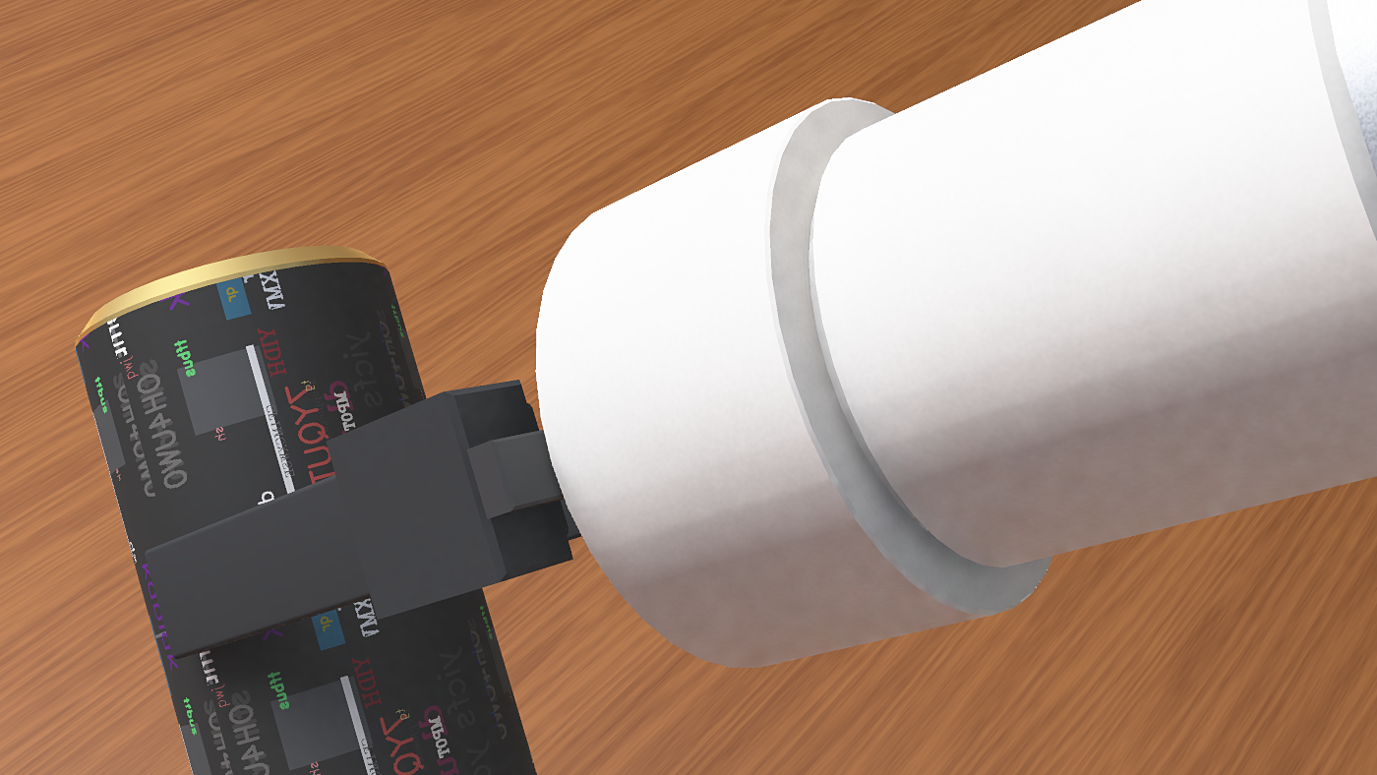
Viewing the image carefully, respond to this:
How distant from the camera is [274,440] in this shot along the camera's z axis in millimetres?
298

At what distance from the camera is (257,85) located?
121.4 cm

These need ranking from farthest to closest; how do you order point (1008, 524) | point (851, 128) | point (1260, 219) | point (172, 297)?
1. point (172, 297)
2. point (851, 128)
3. point (1008, 524)
4. point (1260, 219)

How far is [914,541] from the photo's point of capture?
216 mm

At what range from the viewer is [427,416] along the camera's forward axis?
230 millimetres

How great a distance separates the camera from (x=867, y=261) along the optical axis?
0.205m

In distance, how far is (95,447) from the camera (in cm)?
87.1

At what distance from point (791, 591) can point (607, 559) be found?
1.11 inches

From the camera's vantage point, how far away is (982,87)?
0.208 meters

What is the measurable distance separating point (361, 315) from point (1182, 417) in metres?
0.180

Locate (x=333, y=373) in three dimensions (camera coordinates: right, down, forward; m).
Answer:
(-0.069, -0.003, 0.305)

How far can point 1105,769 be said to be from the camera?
0.687m

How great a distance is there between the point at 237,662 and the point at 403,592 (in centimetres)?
7.4

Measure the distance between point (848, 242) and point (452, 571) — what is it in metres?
0.076

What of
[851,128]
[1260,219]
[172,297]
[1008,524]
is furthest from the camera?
[172,297]

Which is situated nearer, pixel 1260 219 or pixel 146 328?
pixel 1260 219

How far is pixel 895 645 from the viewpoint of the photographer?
2.446 ft

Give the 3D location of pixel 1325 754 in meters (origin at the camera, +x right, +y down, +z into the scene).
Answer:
(0.282, 0.163, 0.691)

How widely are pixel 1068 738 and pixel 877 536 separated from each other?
0.531 metres

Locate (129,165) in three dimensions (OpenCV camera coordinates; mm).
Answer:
(-401, -159, 1118)

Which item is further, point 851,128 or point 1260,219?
point 851,128

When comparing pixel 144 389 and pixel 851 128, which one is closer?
pixel 851 128
